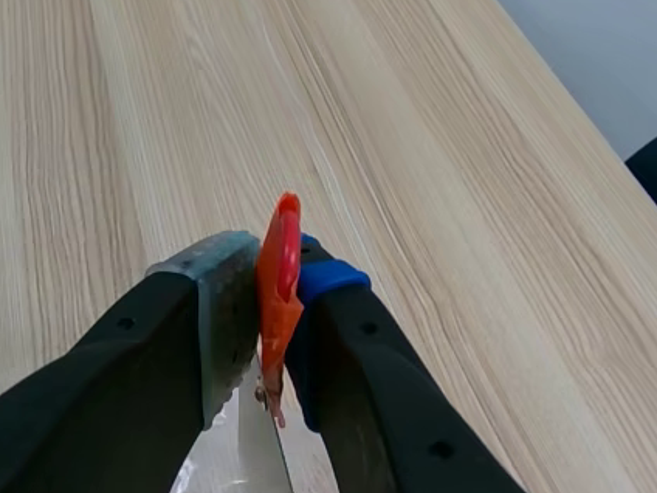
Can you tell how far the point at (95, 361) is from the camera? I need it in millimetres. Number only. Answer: 79
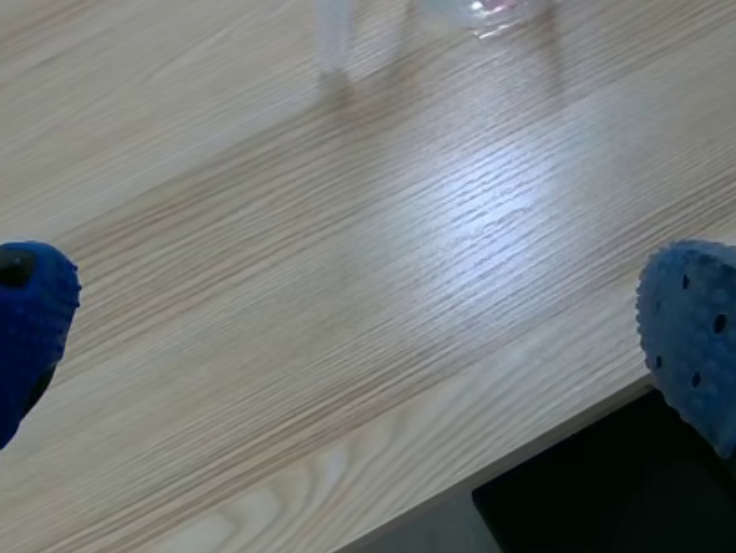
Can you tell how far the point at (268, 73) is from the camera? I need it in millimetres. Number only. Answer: 386
